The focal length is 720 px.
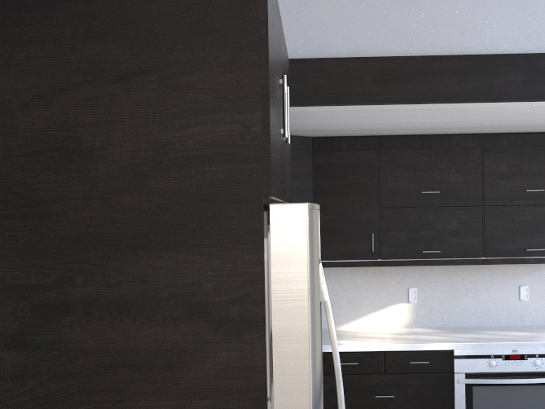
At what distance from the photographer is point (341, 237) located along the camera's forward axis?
5015mm

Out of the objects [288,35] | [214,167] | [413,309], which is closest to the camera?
[214,167]

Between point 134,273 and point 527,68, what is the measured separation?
232 centimetres

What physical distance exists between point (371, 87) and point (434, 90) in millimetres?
260

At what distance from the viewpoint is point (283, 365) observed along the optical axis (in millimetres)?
1132

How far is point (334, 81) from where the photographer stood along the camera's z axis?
3.01 meters

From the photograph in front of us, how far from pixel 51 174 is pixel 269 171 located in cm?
34

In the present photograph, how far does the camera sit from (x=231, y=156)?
113cm

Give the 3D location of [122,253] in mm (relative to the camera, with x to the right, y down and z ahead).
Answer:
(-233, 77, 1135)

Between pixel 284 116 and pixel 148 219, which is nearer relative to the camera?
pixel 148 219

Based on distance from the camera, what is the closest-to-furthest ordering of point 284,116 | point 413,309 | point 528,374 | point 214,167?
1. point 214,167
2. point 284,116
3. point 528,374
4. point 413,309

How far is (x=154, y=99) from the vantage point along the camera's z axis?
113cm

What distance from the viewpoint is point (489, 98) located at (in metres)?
2.97

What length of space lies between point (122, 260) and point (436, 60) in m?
2.17

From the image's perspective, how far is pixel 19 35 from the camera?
115 centimetres

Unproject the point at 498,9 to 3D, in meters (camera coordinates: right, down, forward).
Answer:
(0.94, -0.81, 3.00)

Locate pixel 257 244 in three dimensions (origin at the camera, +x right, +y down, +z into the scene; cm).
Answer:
(-2, 6, 112)

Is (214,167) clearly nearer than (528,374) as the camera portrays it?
Yes

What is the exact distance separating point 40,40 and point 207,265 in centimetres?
43

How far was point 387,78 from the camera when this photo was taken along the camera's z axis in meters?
3.00

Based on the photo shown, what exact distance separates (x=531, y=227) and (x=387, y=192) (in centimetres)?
103

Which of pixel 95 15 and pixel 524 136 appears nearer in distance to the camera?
pixel 95 15

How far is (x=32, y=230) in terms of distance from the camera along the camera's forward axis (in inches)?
45.0
